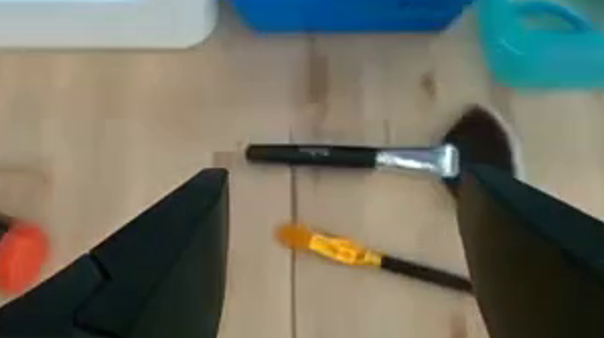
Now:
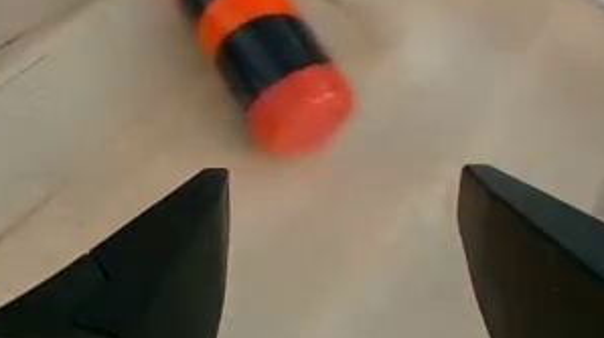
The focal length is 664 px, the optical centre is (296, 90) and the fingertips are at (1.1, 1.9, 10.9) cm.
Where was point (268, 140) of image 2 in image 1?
[11, 288]
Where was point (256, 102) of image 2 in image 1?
out of view
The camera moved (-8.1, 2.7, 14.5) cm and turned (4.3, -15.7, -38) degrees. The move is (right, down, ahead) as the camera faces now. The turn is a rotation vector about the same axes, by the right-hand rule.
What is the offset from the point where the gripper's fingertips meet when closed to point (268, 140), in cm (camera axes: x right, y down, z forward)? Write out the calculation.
Match in image 1: (11, 288)
Lens distortion: small
Without the rotation = (11, 288) rotated by (-4.3, 15.7, 38) degrees = (124, 172)
Parallax in x = 124 − 268 = -144 px
Pixels from centre = 124 − 296 = -172 px
Depth = (focal length × move right − pixels from centre × move ahead) / parallax = (664 × (-8.1) − (-172) × 14.5) / (-144) = (-5378.4 − (-2494)) / (-144) = -2884.4 / (-144) = 20.0 cm
Right of the camera = (x − centre x) × depth / focal length = (268 − 296) × 20.0 / 664 = -0.8 cm
Down from the camera = (y − centre y) × depth / focal length = (140 − 90) × 20.0 / 664 = 1.5 cm
Offset = (right, down, depth) − fingertips = (-0.8, 1.5, 20.0) − (1.1, 1.9, 10.9) = (-1.9, -0.4, 9.1) cm
Between the fingers? no
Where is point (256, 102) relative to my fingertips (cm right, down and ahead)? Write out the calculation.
Match in image 1: out of view, so can't triangulate
Depth by eye ≈ 19.7 cm
Right of the camera = (x − centre x) × depth / focal length = (256 − 296) × 19.7 / 664 = -1.2 cm
Down from the camera = (y − centre y) × depth / focal length = (102 − 90) × 19.7 / 664 = 0.4 cm
Offset = (right, down, depth) − fingertips = (-1.2, 0.4, 19.7) − (1.1, 1.9, 10.9) = (-2.3, -1.5, 8.8) cm
Between the fingers? no
